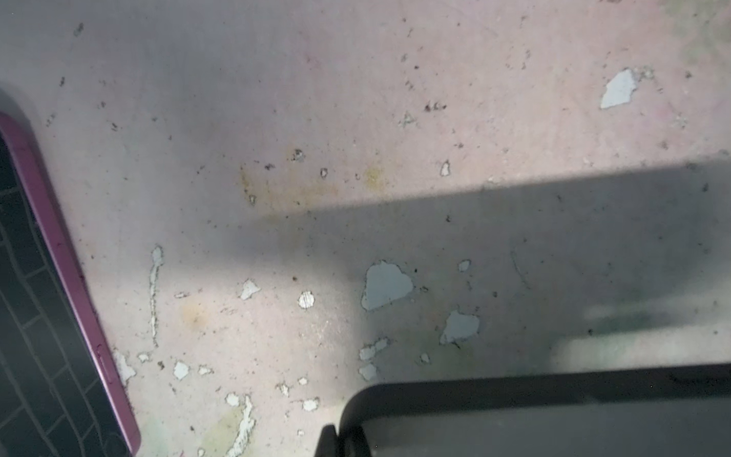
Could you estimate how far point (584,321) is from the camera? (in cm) Roughly 14.6cm from the viewpoint.
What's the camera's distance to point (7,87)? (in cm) Close to 11.2cm.
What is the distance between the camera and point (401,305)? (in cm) Estimated at 14.0cm.
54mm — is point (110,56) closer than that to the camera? nope
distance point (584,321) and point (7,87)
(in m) approx 0.230m
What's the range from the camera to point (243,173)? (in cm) About 12.4cm.
